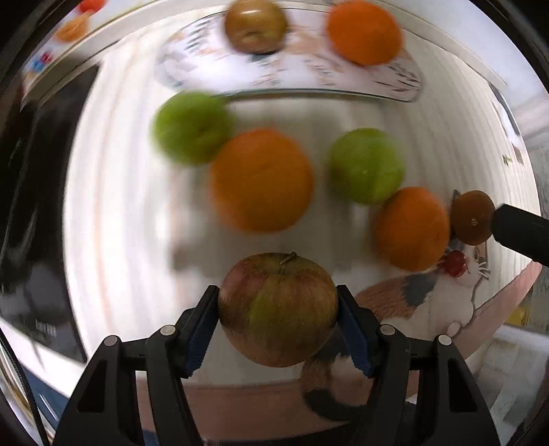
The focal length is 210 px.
<question>Looking at this photo, what's the depth of point (317, 304)? Use millimeters. No need to be exact.</question>
<answer>83 mm</answer>
<question>Which of point (352, 245) and point (272, 360) is the camera farther from?</question>
<answer>point (352, 245)</answer>
<question>Distance of point (295, 115) from the lens? Use millimeters. No need to be exact.</question>
<answer>155 mm</answer>
<question>I'd like to know how much farther point (318, 230) is than point (245, 184) from where the camera is. Use millimeters. No need to be exact.</question>
<answer>49 mm</answer>
